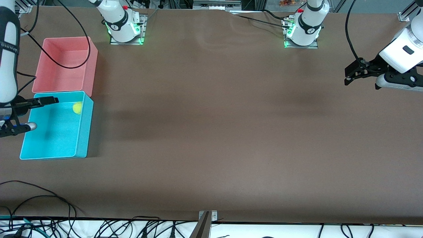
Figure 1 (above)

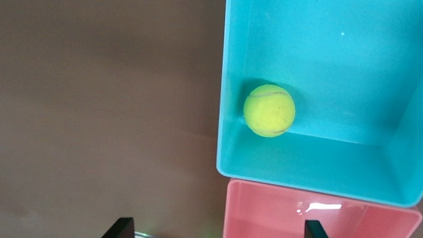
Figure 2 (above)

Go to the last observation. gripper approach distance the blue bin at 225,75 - 13 cm
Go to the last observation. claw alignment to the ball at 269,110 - right: 5 cm, up: 5 cm
